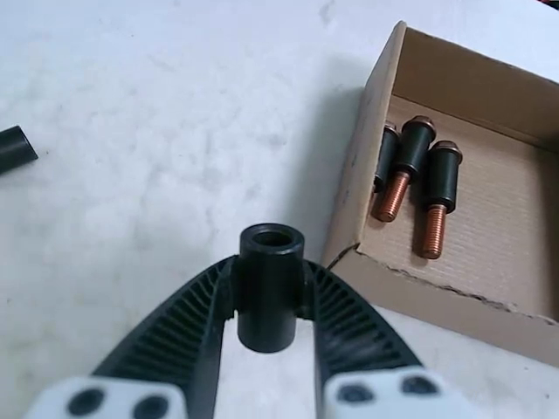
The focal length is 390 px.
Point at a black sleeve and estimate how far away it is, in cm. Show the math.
Position in the image: (272, 298)
Opposite edges: (269, 223), (269, 353)
Apparent size = 353 − 223 = 130 px
Physical size ≈ 4.3 cm
Distance from the camera = focal length × physical size / apparent size = 390 × 4.3 / 130 = 12.9 cm
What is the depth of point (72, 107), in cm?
21.7
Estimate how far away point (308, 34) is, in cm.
28.2
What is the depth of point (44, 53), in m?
0.232
